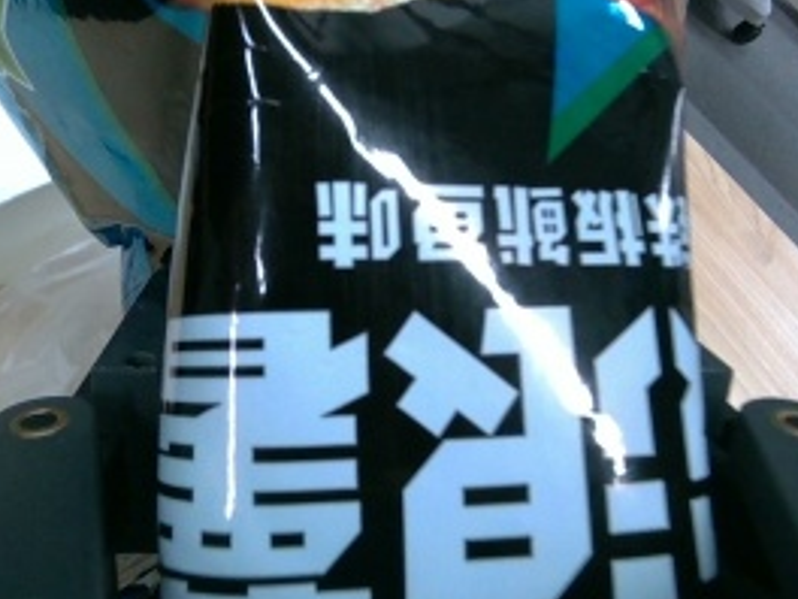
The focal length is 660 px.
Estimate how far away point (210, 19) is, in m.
0.060
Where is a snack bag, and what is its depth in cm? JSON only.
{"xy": [433, 446], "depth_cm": 5.9}
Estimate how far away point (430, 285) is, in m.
0.060
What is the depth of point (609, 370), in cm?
6.2
